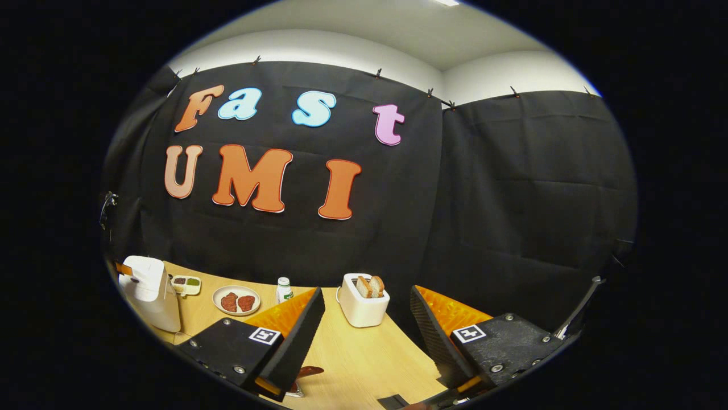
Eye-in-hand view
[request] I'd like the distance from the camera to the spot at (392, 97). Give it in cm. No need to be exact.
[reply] Roughly 84 cm from the viewpoint.
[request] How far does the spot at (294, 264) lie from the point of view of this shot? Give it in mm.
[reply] I'd estimate 784 mm.
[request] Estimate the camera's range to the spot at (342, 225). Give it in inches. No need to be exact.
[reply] I'd estimate 33 in.
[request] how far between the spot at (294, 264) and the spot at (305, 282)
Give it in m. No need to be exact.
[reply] My estimate is 0.13 m.
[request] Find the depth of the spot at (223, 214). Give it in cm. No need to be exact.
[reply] Roughly 65 cm from the viewpoint.
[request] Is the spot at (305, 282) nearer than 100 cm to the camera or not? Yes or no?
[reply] yes
